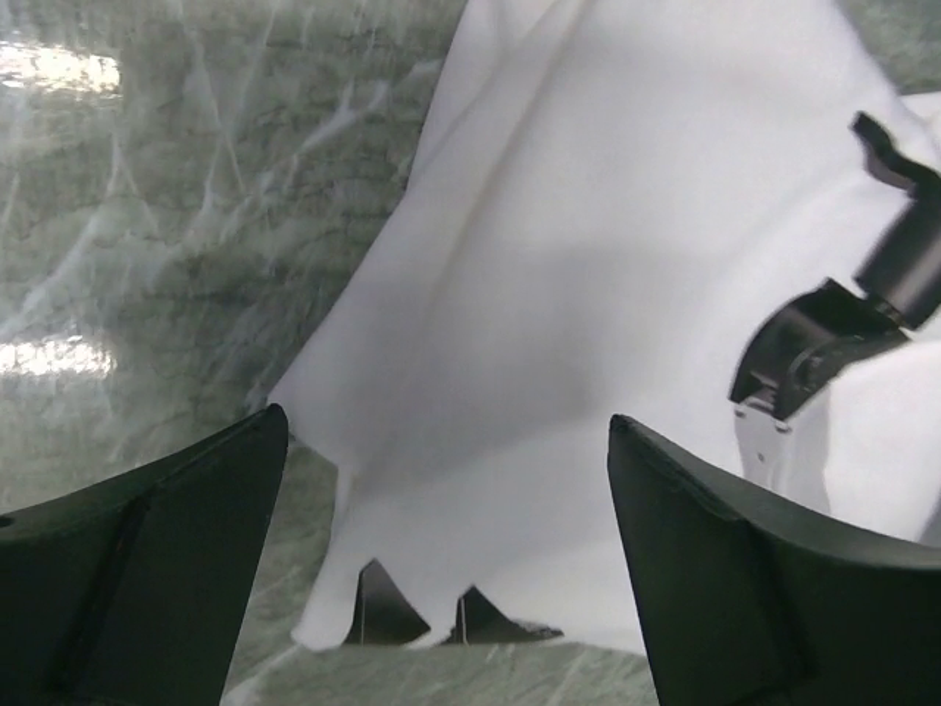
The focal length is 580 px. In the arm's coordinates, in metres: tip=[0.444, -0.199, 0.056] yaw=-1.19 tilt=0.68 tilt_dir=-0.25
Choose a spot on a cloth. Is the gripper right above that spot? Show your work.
Cloth: at (638, 175)
Going straight down, the gripper lands at: (424, 403)
Offset right in the image ≈ 0.064 m
Offset up in the image ≈ 0.061 m
Image right, in the arm's axes = (cos(yaw), sin(yaw)) = (cos(-1.19), sin(-1.19)) = (0.372, -0.928)
Image up, in the arm's axes = (-sin(yaw), cos(yaw)) = (0.928, 0.372)
Move = offset right × image right + offset up × image up = 0.064 × (0.372, -0.928) + 0.061 × (0.928, 0.372) = (0.080, -0.037) m
Target = tip + move = (0.444, -0.199) + (0.080, -0.037) = (0.524, -0.236) m
Distance to move = √(0.080² + (-0.037)²) = 0.088 m
Lined up (within 0.02 m)? 0.088 ≥ 0.02, so no
